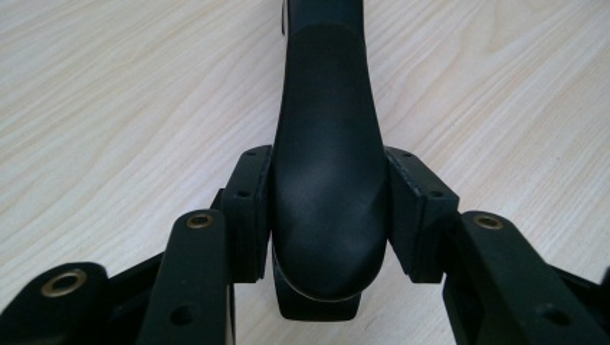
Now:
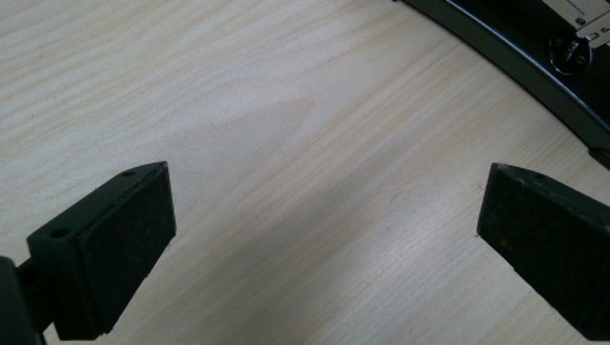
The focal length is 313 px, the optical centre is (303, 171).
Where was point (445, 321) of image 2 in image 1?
out of view
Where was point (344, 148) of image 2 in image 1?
hidden
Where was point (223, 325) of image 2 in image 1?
out of view
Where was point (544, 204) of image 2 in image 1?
on the gripper
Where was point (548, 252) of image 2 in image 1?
on the gripper
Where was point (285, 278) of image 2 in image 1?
out of view
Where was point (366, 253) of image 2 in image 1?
out of view
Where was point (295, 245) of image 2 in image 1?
out of view
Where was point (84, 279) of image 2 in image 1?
on the gripper
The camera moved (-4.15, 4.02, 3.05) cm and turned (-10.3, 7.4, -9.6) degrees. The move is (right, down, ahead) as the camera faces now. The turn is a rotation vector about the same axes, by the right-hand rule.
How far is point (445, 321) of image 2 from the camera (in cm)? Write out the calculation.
Match in image 1: out of view, so can't triangulate
Depth ≈ 13.5 cm
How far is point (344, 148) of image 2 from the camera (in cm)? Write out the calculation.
Match in image 1: hidden, so can't triangulate
Depth ≈ 14.4 cm
